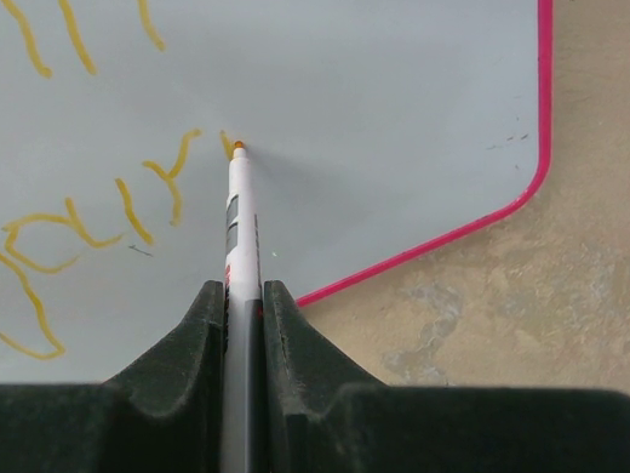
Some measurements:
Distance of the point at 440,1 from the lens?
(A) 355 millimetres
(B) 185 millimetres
B

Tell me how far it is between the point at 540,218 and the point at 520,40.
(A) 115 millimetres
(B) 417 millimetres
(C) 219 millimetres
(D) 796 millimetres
A

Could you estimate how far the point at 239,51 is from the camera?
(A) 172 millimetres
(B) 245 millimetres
A

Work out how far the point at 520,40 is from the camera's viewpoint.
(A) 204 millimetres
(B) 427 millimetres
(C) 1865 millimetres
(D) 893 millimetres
A

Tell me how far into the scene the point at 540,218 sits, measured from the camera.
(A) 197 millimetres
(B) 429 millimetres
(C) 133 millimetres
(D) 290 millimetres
D

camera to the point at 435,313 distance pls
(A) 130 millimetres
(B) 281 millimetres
B

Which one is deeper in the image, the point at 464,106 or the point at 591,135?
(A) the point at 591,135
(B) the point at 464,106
A

